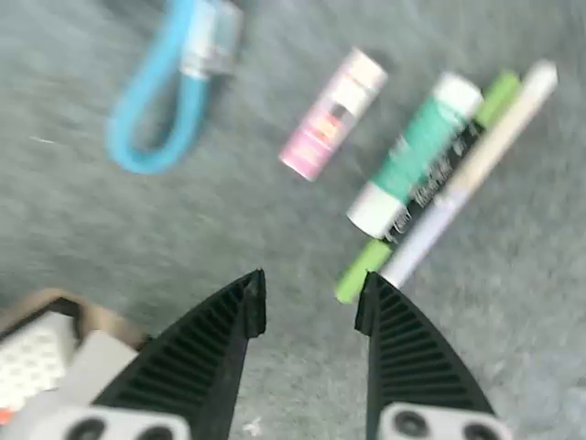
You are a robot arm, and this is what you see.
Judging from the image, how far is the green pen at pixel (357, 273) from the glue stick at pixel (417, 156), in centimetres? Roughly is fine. about 7 centimetres
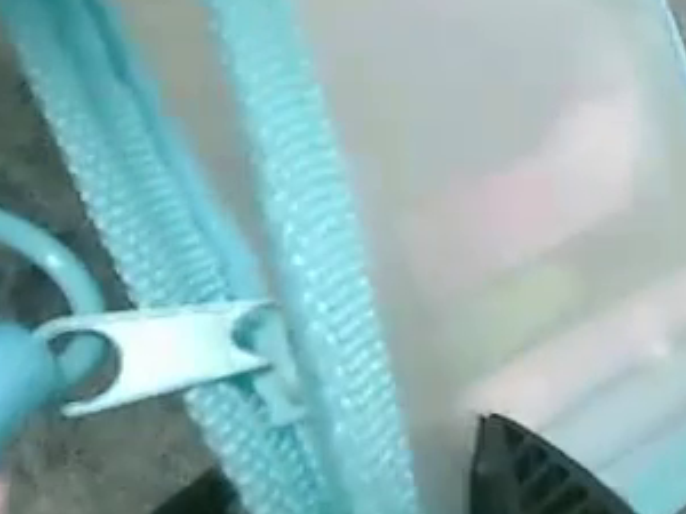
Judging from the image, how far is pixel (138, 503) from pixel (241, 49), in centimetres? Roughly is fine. about 10 centimetres
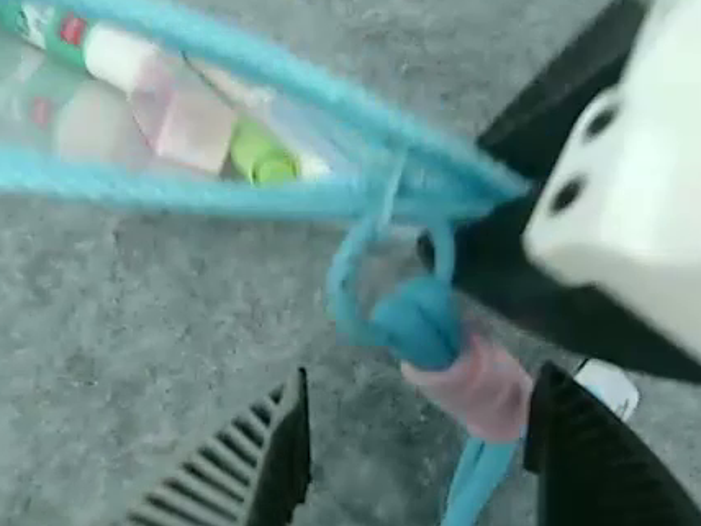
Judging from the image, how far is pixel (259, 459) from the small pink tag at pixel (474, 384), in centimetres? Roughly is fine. about 5 centimetres
